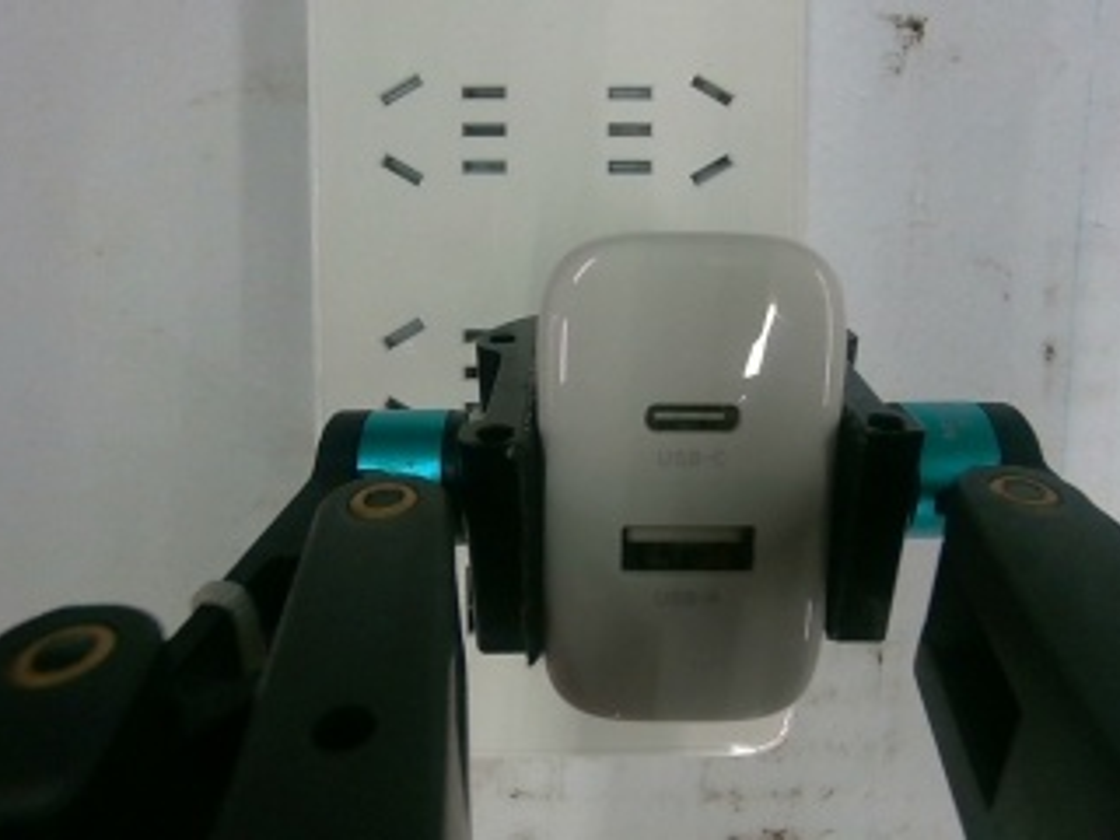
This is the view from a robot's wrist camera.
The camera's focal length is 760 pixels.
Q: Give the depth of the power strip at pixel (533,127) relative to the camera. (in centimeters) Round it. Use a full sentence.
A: The power strip at pixel (533,127) lies at roughly 13 centimeters from the camera.
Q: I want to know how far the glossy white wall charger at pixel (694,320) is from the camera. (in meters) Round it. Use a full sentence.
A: Measured from the camera, the glossy white wall charger at pixel (694,320) is 0.09 meters away.
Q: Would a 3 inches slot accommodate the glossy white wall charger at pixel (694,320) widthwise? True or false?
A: true
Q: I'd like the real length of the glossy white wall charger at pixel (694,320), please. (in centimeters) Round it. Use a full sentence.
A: In the real world, the longest dimension of the glossy white wall charger at pixel (694,320) is about 6 centimeters.
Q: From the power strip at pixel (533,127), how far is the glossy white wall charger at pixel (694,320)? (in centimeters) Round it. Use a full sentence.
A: Going straight from the power strip at pixel (533,127) to the glossy white wall charger at pixel (694,320) covers 6 centimeters.
